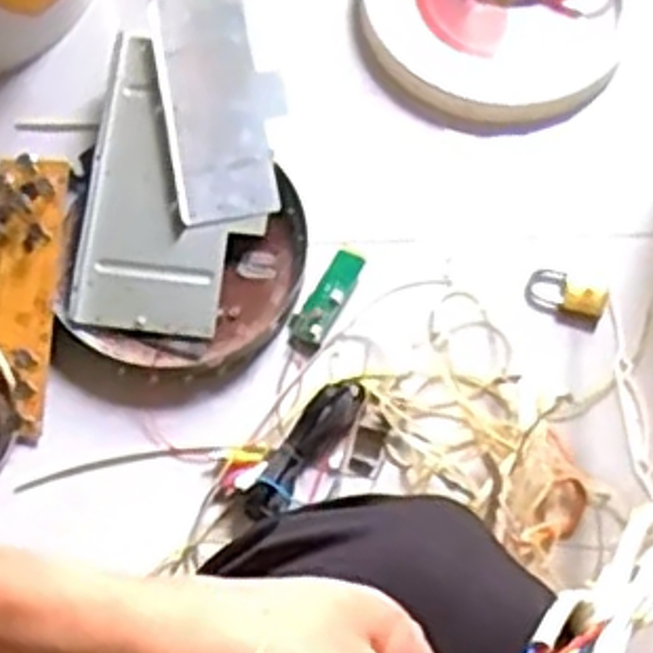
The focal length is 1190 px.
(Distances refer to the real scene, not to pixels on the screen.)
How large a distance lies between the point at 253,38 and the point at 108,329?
256 millimetres

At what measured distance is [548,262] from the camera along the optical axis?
907 millimetres

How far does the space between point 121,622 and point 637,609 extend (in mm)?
212

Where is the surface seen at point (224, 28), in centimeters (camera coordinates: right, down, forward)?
(-7.9, -23.0, 93.3)

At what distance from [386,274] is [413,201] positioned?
6.7 centimetres

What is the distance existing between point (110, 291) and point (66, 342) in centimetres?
5.2

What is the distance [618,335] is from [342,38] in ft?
1.065

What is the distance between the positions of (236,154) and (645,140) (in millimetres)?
337

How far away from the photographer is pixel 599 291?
890 millimetres

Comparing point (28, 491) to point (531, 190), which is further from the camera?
point (531, 190)

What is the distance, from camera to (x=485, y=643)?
0.392 m

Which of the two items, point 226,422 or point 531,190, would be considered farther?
point 531,190

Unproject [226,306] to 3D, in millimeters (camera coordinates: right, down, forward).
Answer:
(-74, -15, 885)

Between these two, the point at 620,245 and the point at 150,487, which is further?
the point at 620,245

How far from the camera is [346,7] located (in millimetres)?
983

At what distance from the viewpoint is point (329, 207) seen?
90.8 cm

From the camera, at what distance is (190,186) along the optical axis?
0.899 m

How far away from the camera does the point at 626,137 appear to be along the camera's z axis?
0.978 m

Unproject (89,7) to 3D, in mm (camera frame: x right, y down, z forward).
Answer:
(-191, -257, 974)

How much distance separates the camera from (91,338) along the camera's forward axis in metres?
0.878

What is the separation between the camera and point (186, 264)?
2.908ft
